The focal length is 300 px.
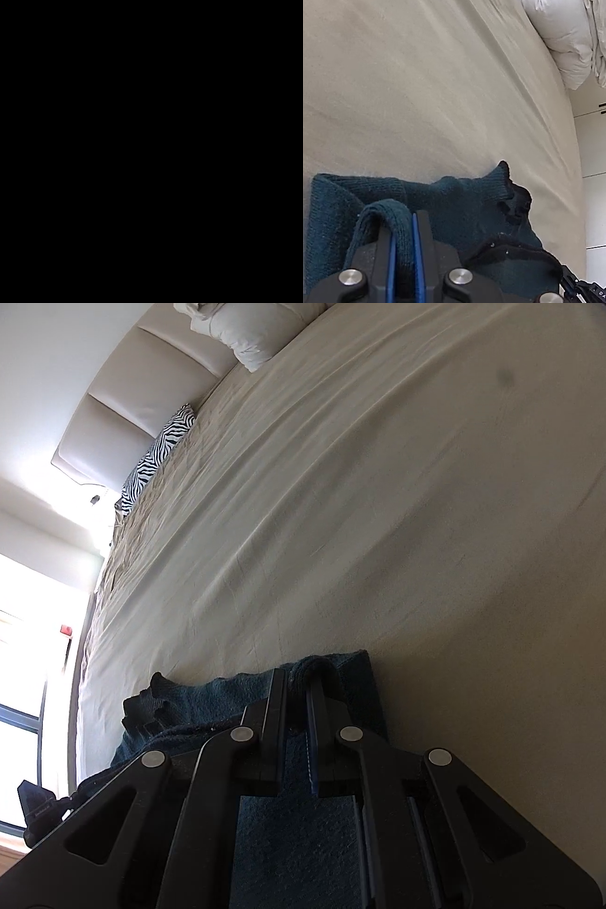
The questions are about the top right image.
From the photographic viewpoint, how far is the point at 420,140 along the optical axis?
0.21 metres

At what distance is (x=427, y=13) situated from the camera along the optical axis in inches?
10.72

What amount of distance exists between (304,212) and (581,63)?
1337 millimetres

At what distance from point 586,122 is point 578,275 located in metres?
1.56

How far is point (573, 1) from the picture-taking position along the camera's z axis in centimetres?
97.4

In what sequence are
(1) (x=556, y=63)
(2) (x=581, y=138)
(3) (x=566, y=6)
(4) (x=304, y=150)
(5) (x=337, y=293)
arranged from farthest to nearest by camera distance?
(2) (x=581, y=138)
(1) (x=556, y=63)
(3) (x=566, y=6)
(4) (x=304, y=150)
(5) (x=337, y=293)

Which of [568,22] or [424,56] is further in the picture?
[568,22]

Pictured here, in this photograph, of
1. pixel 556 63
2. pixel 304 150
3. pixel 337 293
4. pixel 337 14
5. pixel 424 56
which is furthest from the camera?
pixel 556 63

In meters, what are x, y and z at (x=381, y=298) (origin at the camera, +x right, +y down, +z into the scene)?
(-0.018, 0.040, 0.072)

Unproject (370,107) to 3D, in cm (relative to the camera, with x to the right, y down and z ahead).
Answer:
(-5.0, -2.6, 17.3)

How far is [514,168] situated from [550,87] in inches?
24.42

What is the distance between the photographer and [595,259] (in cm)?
166.1

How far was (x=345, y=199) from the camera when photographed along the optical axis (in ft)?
0.42

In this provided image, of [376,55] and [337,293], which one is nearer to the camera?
[337,293]

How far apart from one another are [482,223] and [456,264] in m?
0.17

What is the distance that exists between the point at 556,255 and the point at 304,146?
57.3cm

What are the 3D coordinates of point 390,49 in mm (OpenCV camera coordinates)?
(-45, -74, 203)

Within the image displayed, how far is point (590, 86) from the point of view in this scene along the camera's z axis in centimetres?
219.6

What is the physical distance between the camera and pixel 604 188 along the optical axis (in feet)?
6.02

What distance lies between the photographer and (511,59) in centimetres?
55.0

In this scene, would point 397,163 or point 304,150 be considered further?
point 397,163

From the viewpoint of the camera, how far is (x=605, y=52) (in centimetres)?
113.9

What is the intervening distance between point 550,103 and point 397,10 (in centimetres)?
71.6
